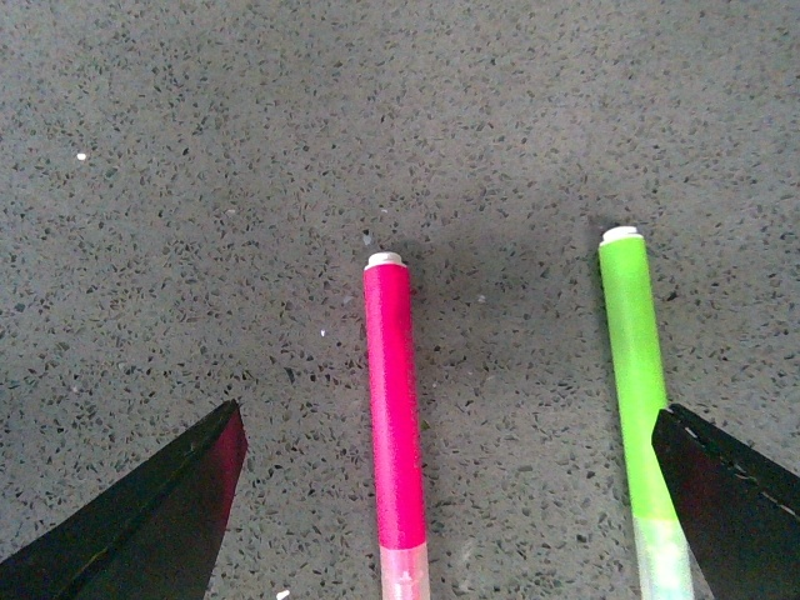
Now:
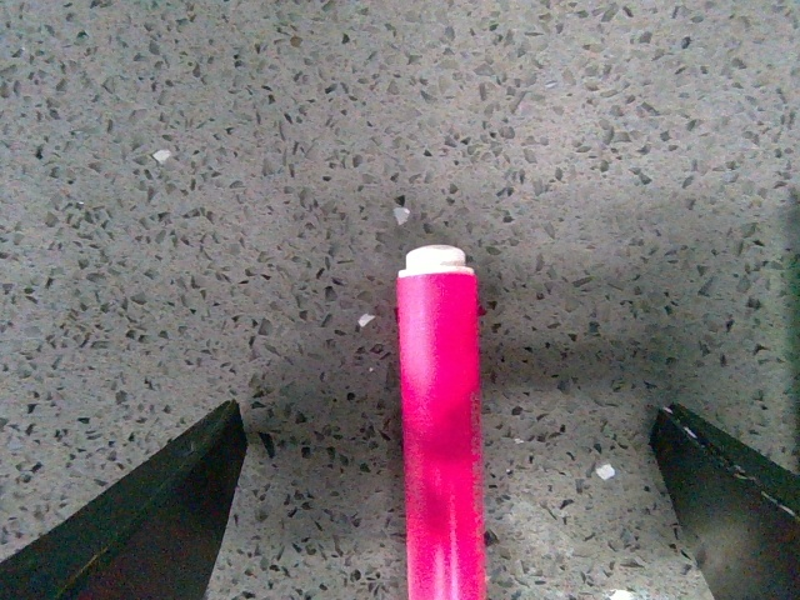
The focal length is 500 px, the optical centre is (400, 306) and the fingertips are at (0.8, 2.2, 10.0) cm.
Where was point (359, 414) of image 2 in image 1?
[344, 354]
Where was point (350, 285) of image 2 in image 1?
[338, 280]
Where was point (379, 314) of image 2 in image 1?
[355, 296]
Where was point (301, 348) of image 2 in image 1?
[310, 317]
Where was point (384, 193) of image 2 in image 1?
[356, 228]
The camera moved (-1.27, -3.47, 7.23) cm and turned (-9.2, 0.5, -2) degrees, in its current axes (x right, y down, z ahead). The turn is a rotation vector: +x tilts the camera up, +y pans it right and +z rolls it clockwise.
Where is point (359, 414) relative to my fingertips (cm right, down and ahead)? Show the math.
Same point in image 1: (344, 354)
Lens distortion: small
Corrected for the turn = (344, 354) rotated by (9.2, -0.5, 2) degrees = (339, 271)
Parallax in y = 271 − 414 = -143 px
Pixels from centre = 271 − 306 = -35 px
Depth = (focal length × move down − pixels from centre × move ahead) / parallax = (500 × (-3.47) − (-35) × 7.23) / (-143) = (-1735 − (-253.05)) / (-143) = -1481.95 / (-143) = 10.4 cm
Right of the camera = (x − centre x) × depth / focal length = (359 − 400) × 10.4 / 500 = -0.9 cm
Down from the camera = (y − centre y) × depth / focal length = (414 − 306) × 10.4 / 500 = 2.2 cm
Offset = (right, down, depth) − fingertips = (-0.9, 2.2, 10.4) − (0.8, 2.2, 10.0) = (-1.7, 0.0, 0.4) cm
Between the fingers? yes
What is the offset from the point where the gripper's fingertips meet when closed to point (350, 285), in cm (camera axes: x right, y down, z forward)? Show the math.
Same point in image 1: (338, 280)
Lens distortion: small
Corrected for the turn = (338, 280) rotated by (9.2, -0.5, 2) degrees = (335, 196)
Parallax in y = 196 − 285 = -89 px
Pixels from centre = 196 − 306 = -110 px
Depth = (focal length × move down − pixels from centre × move ahead) / parallax = (500 × (-3.47) − (-110) × 7.23) / (-89) = (-1735 − (-795.3)) / (-89) = -939.7 / (-89) = 10.6 cm
Right of the camera = (x − centre x) × depth / focal length = (350 − 400) × 10.6 / 500 = -1.1 cm
Down from the camera = (y − centre y) × depth / focal length = (285 − 306) × 10.6 / 500 = -0.4 cm
Offset = (right, down, depth) − fingertips = (-1.1, -0.4, 10.6) − (0.8, 2.2, 10.0) = (-1.9, -2.6, 0.6) cm
Between the fingers? no
